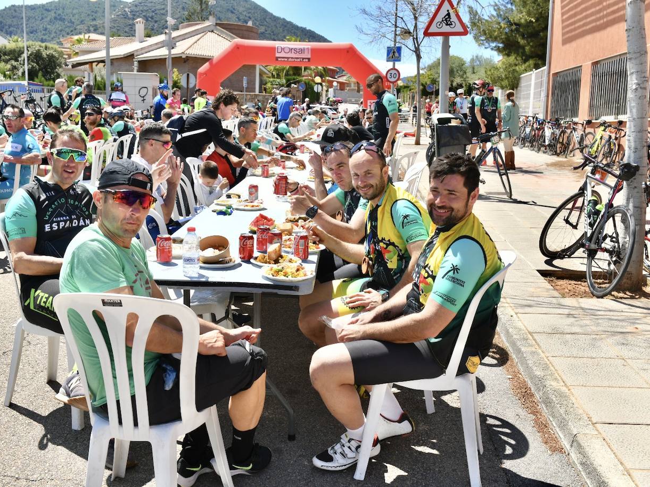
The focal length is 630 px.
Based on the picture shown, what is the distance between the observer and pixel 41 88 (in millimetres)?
30458

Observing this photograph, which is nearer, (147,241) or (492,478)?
(492,478)

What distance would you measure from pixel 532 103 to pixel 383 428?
2325cm

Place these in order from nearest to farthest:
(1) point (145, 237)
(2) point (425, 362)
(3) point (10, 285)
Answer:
(2) point (425, 362) → (1) point (145, 237) → (3) point (10, 285)

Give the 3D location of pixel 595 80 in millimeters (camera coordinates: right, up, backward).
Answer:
(7057, 4260, -16706)

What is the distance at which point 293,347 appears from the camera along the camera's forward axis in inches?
183

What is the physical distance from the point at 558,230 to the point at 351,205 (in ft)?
9.80

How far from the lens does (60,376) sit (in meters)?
3.98

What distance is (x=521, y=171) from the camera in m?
14.5

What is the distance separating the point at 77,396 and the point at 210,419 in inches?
22.3

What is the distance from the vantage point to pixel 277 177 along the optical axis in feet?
19.7

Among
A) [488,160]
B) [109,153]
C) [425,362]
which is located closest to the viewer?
[425,362]

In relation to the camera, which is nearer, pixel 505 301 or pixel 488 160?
pixel 505 301

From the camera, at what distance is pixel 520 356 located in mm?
4263

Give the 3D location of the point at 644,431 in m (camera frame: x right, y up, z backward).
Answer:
(1.60, -0.94, -3.21)

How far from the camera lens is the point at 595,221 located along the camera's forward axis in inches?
239

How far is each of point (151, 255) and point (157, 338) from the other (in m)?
1.33

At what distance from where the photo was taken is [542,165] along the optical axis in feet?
52.2

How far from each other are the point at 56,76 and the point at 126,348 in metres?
69.4

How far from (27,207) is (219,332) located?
5.14 feet

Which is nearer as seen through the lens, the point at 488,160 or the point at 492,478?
the point at 492,478

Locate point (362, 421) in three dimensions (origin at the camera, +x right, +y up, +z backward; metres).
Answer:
(0.18, -0.86, -3.05)

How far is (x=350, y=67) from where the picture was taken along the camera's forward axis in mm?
27362
